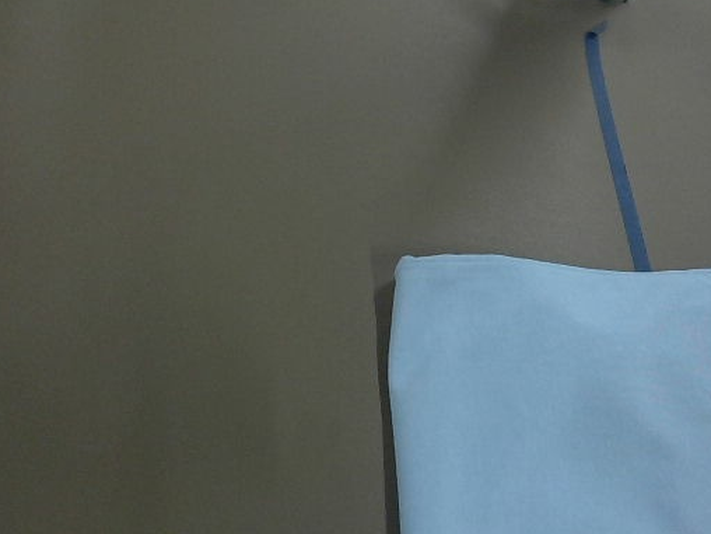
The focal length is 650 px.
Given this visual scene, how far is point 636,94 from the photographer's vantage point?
0.41 metres

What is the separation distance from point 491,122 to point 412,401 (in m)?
0.18

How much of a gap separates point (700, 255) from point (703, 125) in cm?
9.8

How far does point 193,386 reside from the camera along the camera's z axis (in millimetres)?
286

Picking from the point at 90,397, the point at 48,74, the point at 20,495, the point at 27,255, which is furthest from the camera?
the point at 48,74

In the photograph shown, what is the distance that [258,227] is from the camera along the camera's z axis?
326 mm

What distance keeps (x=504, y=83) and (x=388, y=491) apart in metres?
0.25

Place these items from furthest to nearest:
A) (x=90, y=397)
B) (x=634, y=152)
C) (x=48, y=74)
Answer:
1. (x=634, y=152)
2. (x=48, y=74)
3. (x=90, y=397)

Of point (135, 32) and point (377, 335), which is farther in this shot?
point (135, 32)

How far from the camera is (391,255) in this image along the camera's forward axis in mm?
332

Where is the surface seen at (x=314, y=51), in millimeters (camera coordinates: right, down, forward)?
(-24, -125, 381)

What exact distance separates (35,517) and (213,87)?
0.23 meters

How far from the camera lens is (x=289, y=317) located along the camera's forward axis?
30.8 cm

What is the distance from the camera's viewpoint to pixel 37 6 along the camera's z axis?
0.36m

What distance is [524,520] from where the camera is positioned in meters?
0.28

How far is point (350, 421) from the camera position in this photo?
11.45 inches

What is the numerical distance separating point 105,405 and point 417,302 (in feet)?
0.49

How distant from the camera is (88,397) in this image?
0.908 feet

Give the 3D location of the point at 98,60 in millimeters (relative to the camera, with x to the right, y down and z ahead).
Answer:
(-137, -110, 353)

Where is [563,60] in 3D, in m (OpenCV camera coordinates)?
(0.132, -0.130, 0.413)

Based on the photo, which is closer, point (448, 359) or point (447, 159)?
point (448, 359)

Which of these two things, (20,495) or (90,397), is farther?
(90,397)

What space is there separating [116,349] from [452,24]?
0.914 feet
